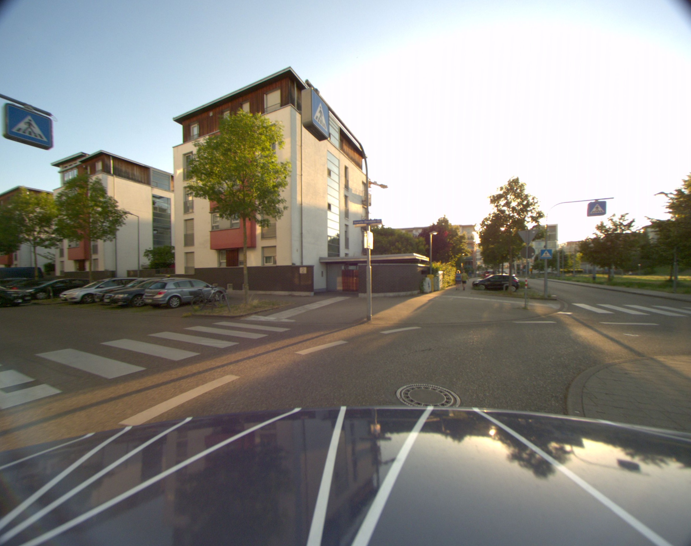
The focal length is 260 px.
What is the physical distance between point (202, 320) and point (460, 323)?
9910 mm

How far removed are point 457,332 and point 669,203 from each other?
895 inches

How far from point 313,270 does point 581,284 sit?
34433 millimetres

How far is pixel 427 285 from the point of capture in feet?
58.5

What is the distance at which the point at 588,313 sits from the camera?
1183 cm

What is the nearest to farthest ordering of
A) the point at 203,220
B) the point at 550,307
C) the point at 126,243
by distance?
the point at 550,307
the point at 203,220
the point at 126,243

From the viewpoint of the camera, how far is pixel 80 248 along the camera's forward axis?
28963 mm

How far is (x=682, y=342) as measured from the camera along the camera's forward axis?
22.4 ft

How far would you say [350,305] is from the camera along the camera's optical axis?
510 inches

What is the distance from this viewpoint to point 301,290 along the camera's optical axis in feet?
54.1

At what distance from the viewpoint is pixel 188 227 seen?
2166cm

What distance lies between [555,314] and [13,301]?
28.9 metres

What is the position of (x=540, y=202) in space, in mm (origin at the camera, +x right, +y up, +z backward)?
(13005, 4678, -17320)

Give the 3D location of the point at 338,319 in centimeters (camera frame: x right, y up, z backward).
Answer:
(-29, -182, -1008)

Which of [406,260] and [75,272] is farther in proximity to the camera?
[75,272]

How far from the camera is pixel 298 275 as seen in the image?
16601mm

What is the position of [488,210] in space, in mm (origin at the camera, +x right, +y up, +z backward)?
(10059, 4386, -18320)

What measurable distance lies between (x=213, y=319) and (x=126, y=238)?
28.6 m

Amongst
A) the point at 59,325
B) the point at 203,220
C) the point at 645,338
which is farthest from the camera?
the point at 203,220

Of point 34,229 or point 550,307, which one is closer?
point 550,307

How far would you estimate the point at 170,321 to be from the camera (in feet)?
33.6

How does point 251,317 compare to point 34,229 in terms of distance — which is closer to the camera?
point 251,317

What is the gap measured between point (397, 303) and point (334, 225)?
12.1m
